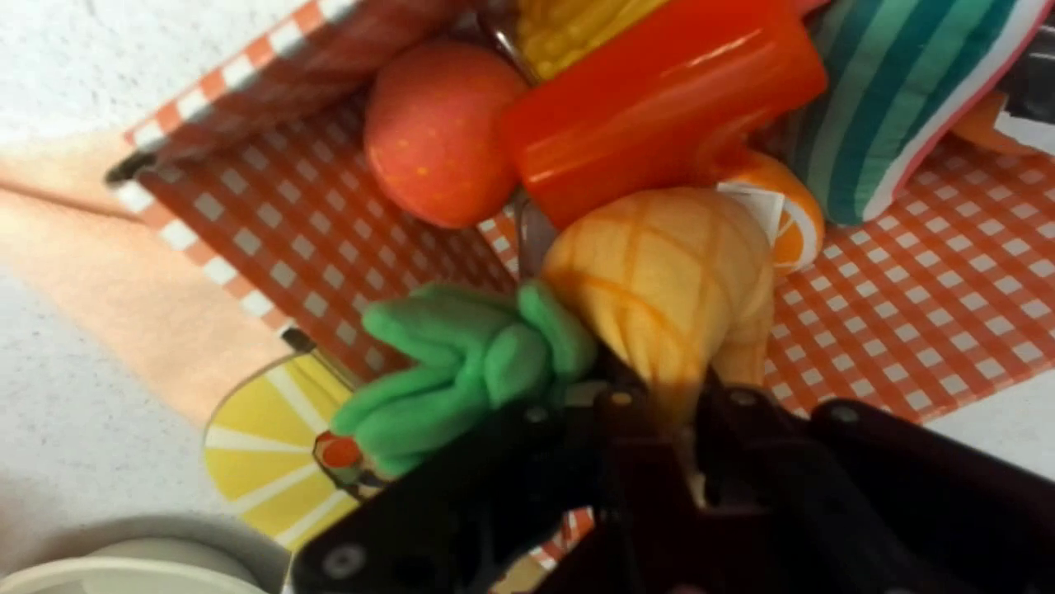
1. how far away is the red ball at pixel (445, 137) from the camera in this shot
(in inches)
6.4in.
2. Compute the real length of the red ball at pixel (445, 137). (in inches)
2.0in.
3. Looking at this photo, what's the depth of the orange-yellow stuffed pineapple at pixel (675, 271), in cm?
13.6cm.
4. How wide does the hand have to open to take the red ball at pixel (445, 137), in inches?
1.4in.
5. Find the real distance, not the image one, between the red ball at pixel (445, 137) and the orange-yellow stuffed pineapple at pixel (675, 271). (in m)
0.072m.
